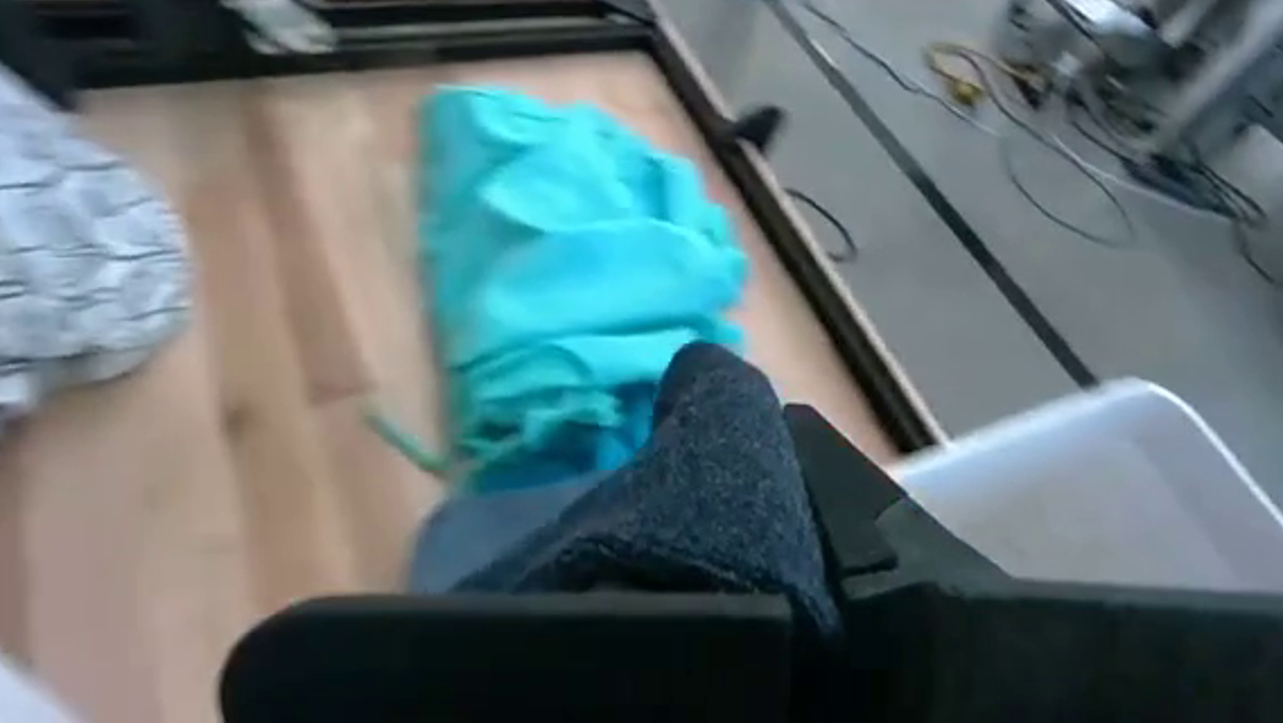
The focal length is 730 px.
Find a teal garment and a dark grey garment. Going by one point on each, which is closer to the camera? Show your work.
Teal garment: pixel (583, 258), depth ≈ 44.0 cm
Dark grey garment: pixel (694, 523), depth ≈ 6.1 cm
Comparison: 6.1 < 44.0
Answer: dark grey garment
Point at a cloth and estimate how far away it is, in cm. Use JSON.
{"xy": [66, 236], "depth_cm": 42.3}
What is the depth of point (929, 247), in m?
2.08
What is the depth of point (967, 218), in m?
2.20
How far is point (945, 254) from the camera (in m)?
2.08
